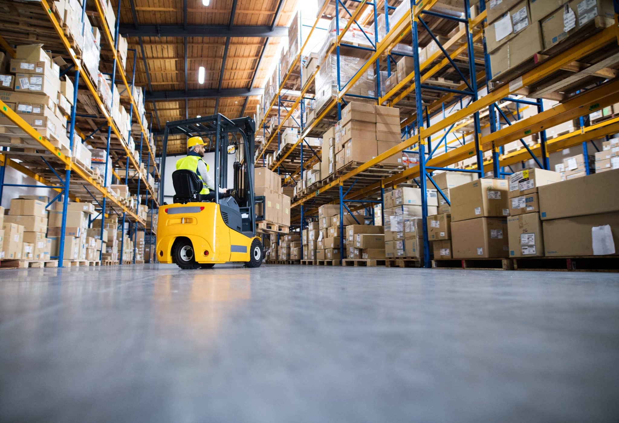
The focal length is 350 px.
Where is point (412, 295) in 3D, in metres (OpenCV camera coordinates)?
(0.41, 0.33, 1.39)

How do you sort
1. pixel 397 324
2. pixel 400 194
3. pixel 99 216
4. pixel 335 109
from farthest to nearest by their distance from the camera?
1. pixel 99 216
2. pixel 335 109
3. pixel 400 194
4. pixel 397 324

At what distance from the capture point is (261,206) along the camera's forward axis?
23.2 feet

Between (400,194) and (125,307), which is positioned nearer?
(125,307)

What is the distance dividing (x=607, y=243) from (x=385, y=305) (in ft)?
10.6

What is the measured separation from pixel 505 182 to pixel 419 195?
1.74m

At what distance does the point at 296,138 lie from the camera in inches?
467

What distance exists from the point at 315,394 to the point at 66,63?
7.73 m

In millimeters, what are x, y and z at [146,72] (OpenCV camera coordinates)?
(-6354, -5396, 13695)

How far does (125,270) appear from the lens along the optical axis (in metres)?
4.59

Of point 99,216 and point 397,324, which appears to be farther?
point 99,216

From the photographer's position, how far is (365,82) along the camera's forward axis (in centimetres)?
855

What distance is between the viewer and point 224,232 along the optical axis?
4.77 m

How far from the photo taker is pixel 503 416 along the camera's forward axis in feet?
1.21

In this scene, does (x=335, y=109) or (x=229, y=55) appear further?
(x=229, y=55)

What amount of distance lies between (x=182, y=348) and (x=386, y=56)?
931cm

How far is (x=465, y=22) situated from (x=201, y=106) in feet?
46.5

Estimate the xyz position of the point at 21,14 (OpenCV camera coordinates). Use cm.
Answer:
(-409, -280, 500)

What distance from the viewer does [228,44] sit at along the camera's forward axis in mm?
13102

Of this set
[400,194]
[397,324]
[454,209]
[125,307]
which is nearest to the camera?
[397,324]

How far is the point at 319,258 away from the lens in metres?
9.51

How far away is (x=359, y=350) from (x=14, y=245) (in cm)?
658

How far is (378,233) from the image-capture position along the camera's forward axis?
789 centimetres
